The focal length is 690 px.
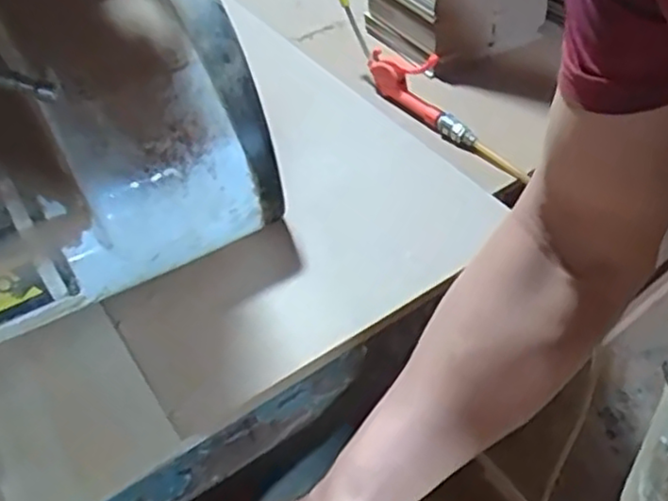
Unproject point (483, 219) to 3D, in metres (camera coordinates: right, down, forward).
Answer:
(0.125, -0.026, 0.566)

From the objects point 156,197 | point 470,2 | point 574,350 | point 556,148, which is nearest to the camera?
point 556,148

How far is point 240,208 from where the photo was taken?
487 millimetres

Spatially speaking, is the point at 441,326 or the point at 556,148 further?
the point at 441,326

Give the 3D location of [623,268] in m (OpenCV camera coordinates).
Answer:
(0.174, 0.011, 0.402)

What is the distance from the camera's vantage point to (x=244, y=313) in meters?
0.484

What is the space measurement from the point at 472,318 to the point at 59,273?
0.848 ft

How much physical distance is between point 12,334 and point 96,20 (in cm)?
21.3

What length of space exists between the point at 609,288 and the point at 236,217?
0.254 meters

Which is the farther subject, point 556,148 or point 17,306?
point 17,306

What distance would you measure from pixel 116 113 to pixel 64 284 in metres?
0.113

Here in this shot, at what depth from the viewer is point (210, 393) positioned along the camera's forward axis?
1.460 feet

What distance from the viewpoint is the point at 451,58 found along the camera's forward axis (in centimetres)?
91.8

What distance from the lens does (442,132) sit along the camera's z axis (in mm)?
828

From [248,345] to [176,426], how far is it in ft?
0.231

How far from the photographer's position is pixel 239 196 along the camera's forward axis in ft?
1.576

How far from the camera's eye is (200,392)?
0.446 metres

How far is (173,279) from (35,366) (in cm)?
10.2

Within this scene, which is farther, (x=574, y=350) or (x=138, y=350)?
(x=138, y=350)

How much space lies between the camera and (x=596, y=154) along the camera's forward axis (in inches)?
13.78

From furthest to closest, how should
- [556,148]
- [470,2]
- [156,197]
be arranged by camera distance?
[470,2], [156,197], [556,148]

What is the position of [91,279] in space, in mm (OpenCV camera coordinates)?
(-156, 19, 457)

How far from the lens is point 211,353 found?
0.464 metres
